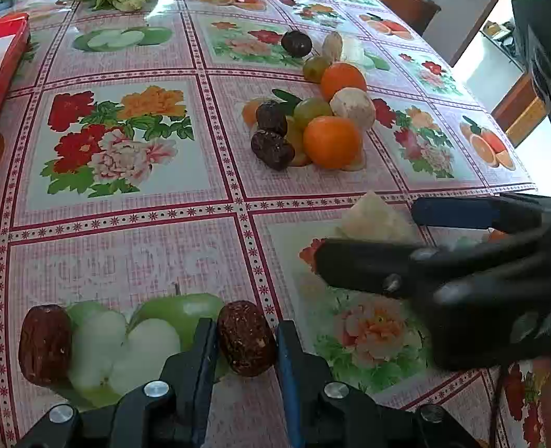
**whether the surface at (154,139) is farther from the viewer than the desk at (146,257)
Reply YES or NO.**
YES

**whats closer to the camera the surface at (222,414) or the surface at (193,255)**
the surface at (222,414)

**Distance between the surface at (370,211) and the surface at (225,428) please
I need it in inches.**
4.7 inches

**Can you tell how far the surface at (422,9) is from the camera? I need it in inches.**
47.8 inches

